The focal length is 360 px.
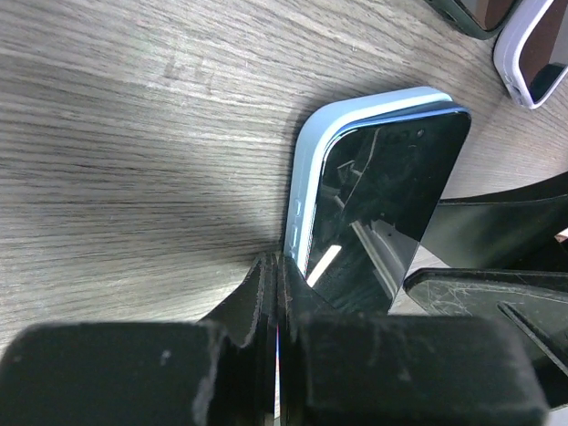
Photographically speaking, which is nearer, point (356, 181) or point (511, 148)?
point (356, 181)

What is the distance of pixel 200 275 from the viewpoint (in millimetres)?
132

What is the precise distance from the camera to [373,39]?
0.119 meters

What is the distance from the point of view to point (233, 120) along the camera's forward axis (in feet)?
0.340

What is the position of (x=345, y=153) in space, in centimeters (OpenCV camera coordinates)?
(2.0, -2.0, 12.0)

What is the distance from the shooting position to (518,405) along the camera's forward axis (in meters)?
0.029

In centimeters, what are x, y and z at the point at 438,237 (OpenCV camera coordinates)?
(8.6, 1.4, 20.0)

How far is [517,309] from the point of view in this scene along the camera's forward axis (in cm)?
14.2

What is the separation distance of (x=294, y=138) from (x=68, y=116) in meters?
0.068

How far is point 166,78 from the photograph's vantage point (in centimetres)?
8.6

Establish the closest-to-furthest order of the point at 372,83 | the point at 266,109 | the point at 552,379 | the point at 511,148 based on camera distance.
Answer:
the point at 266,109
the point at 372,83
the point at 552,379
the point at 511,148

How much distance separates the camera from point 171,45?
0.269 feet

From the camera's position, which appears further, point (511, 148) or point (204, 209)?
point (511, 148)

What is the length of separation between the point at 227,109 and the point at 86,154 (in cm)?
3.8

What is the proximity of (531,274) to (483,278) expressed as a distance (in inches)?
0.76

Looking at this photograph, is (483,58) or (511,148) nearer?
(483,58)

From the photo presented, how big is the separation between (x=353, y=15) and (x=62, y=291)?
0.118 metres

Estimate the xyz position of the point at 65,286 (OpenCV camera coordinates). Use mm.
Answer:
(-62, 21, 100)

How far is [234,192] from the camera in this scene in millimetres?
120

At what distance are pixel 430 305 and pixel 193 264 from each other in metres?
0.099

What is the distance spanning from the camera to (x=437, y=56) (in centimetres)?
14.5

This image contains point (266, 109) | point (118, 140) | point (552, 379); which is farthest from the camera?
point (552, 379)

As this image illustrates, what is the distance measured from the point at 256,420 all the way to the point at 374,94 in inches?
4.33
